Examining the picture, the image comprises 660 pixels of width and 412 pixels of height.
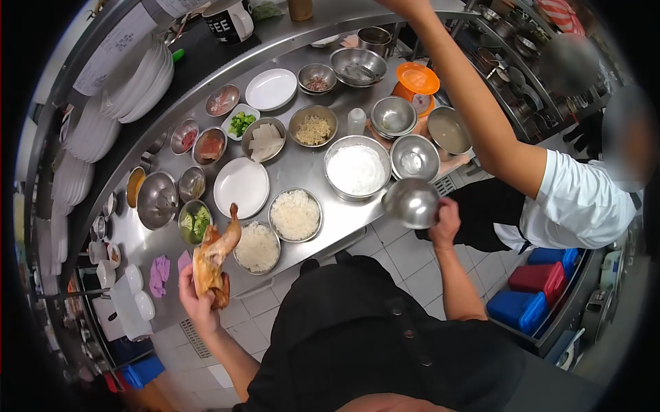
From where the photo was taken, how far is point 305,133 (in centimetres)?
74.1

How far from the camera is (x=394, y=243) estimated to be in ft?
5.088

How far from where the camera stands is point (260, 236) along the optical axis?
639mm

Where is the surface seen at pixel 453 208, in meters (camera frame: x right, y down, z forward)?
(0.284, -0.001, 0.468)

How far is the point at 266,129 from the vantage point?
28.23 inches

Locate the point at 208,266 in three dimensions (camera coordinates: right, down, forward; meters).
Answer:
(-0.212, 0.095, 0.289)

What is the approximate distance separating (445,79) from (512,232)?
1.782 feet

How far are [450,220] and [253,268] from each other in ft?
1.965

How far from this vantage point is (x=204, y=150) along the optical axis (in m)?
0.694

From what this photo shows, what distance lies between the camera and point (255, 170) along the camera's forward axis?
27.63 inches

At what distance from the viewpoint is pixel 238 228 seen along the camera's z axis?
0.341 metres

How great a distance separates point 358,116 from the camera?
0.597 meters

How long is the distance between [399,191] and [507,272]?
1989 millimetres

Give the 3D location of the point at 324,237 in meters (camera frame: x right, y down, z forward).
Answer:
(-0.050, 0.106, 0.752)

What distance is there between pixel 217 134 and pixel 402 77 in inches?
29.57

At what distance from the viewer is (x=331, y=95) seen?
793 mm

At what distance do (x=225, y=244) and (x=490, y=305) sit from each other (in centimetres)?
220.6

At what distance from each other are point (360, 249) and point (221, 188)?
116.1cm
